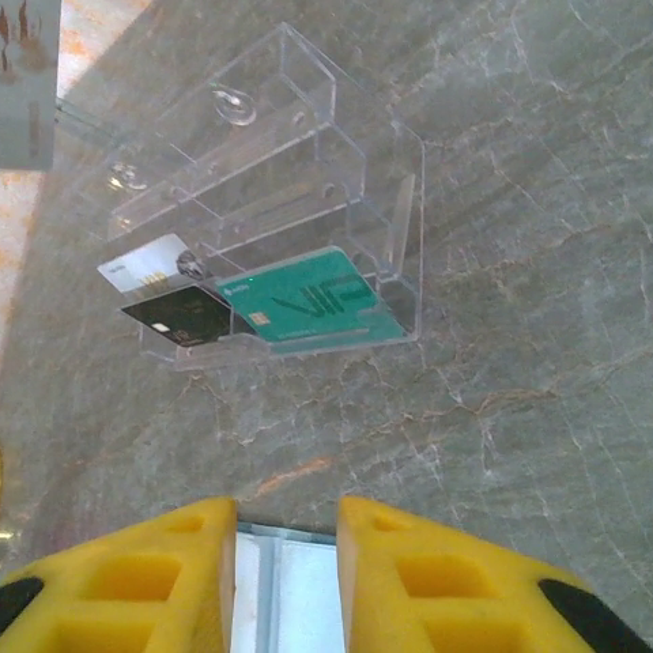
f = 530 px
If the teal-green card @ (316,310) were exchanged with the white card @ (143,263), would the teal-green card @ (316,310) have to travel rightward in the camera's view? Format: JSON
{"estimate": "no"}

Would a gripper entering from the left border of the photo reach the white card @ (143,263) sooner than one entering from the right border? Format: JSON
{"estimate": "yes"}

Should someone behind the camera, looking the same way, grab the black card @ (177,316) with their right or left hand to avoid reaching across their body? Format: JSON
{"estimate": "left"}

To set a cup down right next to the black card @ (177,316), which side of the image should it go on, left or right? Format: JSON
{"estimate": "left"}

